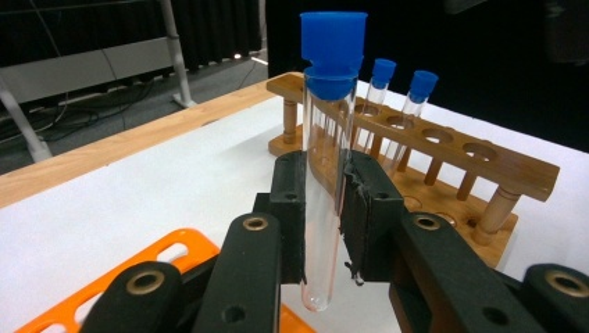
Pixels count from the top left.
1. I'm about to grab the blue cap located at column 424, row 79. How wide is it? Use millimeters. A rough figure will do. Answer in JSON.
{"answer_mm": 15}
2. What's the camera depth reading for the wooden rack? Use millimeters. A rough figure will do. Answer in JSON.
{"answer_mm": 223}
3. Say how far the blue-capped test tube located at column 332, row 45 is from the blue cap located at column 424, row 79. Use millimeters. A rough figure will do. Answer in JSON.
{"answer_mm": 175}
